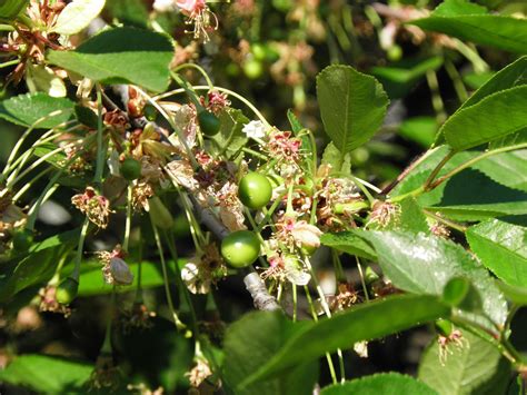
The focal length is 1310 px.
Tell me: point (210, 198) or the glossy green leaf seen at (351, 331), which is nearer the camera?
It's the glossy green leaf seen at (351, 331).
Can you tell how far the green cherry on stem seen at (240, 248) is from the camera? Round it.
Its depth is about 0.35 metres.
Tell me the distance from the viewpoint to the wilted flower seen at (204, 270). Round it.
I'd say 0.40 metres.
